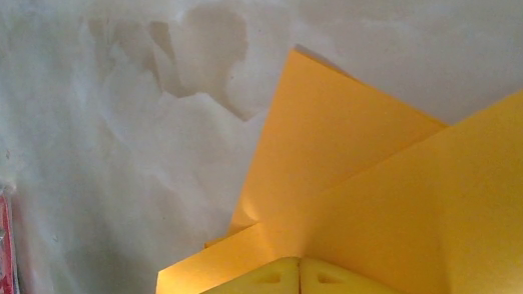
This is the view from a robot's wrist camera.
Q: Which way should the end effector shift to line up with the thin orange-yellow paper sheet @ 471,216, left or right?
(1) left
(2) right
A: (2)
